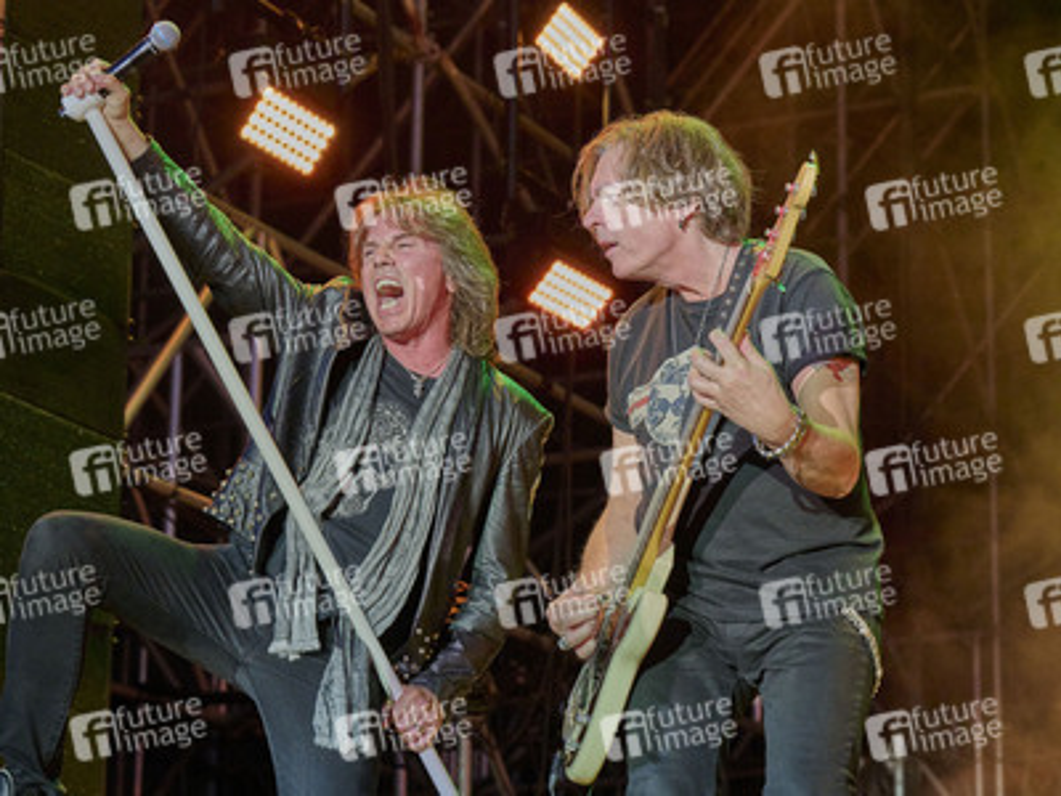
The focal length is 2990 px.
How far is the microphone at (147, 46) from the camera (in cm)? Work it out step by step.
Opposite edges: (64, 117), (177, 25)
Real span across the line of sight ≈ 24.6 cm
Span in the image = √((177 − 64)² + (117 − 25)²) = 146 px
Distance from the camera = focal length × real span / span in the image = 2990 × 24.6 / 146 = 503.8 cm
